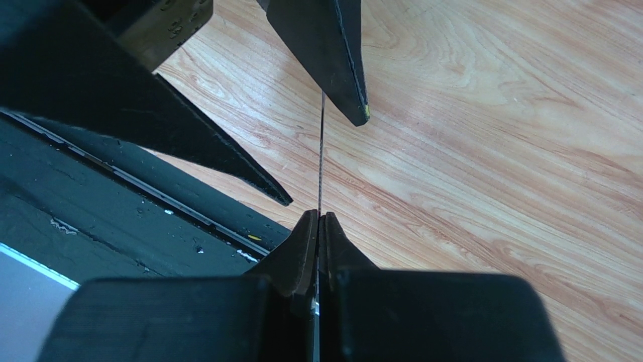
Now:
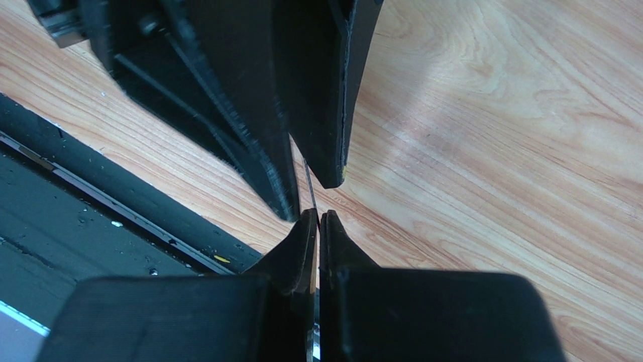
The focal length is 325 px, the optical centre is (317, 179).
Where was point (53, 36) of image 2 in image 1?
moved
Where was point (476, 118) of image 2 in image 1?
[455, 107]
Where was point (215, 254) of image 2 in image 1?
[248, 234]
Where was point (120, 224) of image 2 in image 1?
[171, 212]
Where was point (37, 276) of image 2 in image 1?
[105, 259]
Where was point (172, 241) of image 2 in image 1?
[212, 225]
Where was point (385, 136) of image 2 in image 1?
[383, 126]
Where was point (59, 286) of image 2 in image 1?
[122, 267]
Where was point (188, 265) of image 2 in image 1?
[228, 243]
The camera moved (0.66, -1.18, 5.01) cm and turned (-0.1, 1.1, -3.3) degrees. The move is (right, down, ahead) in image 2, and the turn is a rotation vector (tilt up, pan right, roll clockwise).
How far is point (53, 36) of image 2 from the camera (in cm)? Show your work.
Match in image 1: it moved, so can't triangulate
Depth by eye ≈ 8.8 cm
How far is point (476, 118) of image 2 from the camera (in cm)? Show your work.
Match in image 1: (455, 107)
Lens distortion: small
Corrected for the turn = (455, 107) rotated by (0.1, -1.1, 3.3) degrees = (452, 115)
Disparity in x = 452 - 476 = -24 px
Pixels from centre = 452 - 317 = 135 px
Depth = (focal length * move right - pixels from centre * move ahead) / disparity = (325 * 0.66 - 135 * 5.01) / (-24) = (214.5 - 676.35) / (-24) = -461.85 / (-24) = 19.2 cm
